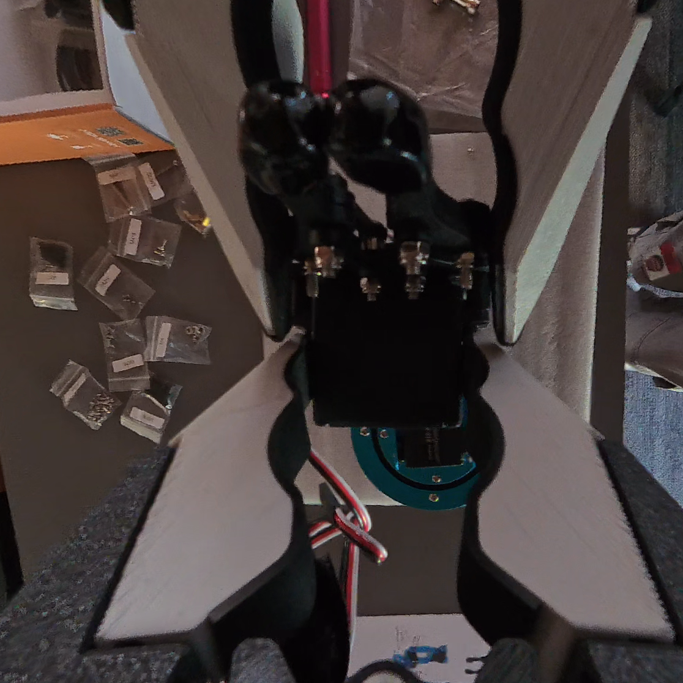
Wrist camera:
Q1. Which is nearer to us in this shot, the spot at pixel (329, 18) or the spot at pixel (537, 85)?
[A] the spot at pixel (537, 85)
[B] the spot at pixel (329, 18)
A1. A

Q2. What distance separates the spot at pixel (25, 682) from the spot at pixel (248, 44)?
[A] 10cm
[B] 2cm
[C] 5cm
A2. A

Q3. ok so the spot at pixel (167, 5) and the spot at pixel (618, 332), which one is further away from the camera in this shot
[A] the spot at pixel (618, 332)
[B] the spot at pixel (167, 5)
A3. A

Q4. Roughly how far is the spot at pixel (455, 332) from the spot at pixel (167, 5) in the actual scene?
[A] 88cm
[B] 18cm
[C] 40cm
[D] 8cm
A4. D

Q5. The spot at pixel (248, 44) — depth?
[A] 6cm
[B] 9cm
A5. B

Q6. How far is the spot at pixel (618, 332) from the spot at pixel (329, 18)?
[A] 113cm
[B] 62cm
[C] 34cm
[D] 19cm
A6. C

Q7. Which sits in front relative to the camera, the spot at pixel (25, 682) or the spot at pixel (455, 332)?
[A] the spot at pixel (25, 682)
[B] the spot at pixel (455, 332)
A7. A

